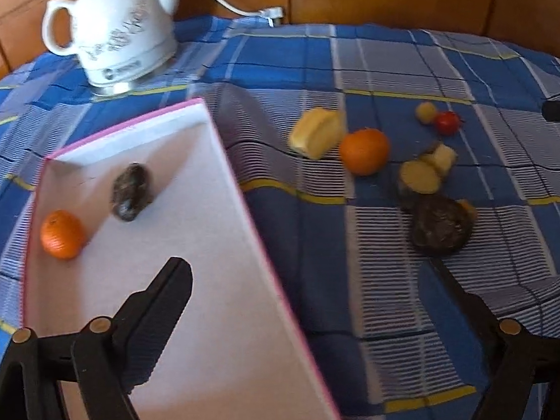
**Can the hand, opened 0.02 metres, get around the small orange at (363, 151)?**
No.

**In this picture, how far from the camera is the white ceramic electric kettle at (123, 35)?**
31 centimetres.

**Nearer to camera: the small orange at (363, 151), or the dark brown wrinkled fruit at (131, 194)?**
The dark brown wrinkled fruit.

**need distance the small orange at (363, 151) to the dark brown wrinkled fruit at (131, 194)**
18 centimetres.

